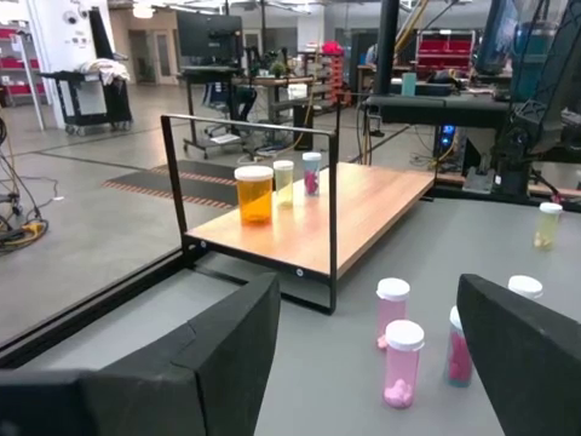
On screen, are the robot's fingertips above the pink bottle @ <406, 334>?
Yes.
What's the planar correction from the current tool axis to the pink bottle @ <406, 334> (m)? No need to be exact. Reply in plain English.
To line the gripper up with the pink bottle @ <406, 334> in its own frame, it should move 0.04m right and 0.11m down.
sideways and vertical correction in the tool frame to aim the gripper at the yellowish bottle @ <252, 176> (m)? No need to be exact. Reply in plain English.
To center the yellowish bottle @ <252, 176> on the tool axis, the gripper moves 0.11m left and 0.05m down.
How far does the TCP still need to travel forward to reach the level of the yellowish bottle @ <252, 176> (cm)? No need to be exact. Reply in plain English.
The along-axis distance from the fingertips to the yellowish bottle @ <252, 176> works out to 37cm.
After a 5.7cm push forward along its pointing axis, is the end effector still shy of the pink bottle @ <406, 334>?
Yes.
